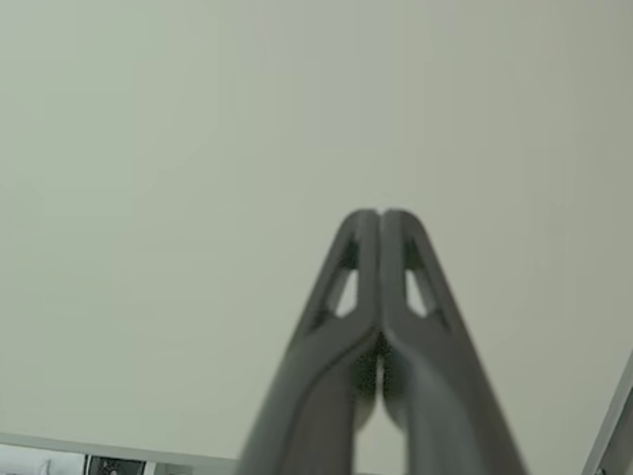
Prompt: Camera distance of point x=334, y=26 (cm)?
Response: approximately 68.5 cm

Prompt: Please report the distance between the lens and point x=494, y=190. Give it in cm.
Response: approximately 76.9 cm

Prompt: Estimate the camera's range to point x=194, y=278. Give it in cm.
Response: approximately 86.5 cm

Prompt: How far off is point x=494, y=190 from point x=53, y=162 (cm)?
Response: approximately 51.5 cm

Prompt: How distant is point x=103, y=149 from point x=334, y=26 (cm)?
Response: approximately 30.2 cm

Prompt: If you stretched a string from point x=4, y=164 straight to point x=236, y=12, how long would it be (cm)?
Response: approximately 33.4 cm

